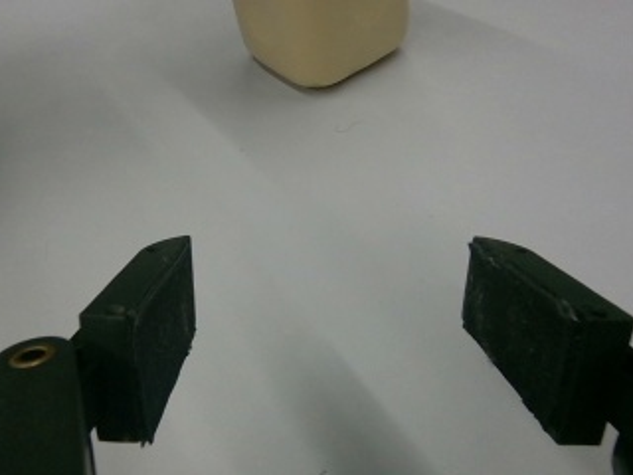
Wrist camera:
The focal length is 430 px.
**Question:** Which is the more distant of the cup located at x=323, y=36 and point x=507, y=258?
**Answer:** The cup located at x=323, y=36.

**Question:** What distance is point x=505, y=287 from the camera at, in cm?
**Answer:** 8.6 centimetres.

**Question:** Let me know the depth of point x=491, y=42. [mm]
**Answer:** 263 millimetres.

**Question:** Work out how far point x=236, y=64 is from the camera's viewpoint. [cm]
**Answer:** 28.1 centimetres.

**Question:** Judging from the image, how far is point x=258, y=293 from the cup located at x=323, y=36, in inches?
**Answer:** 5.3 inches.

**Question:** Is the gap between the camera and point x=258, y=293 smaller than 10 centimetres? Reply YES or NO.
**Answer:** NO.

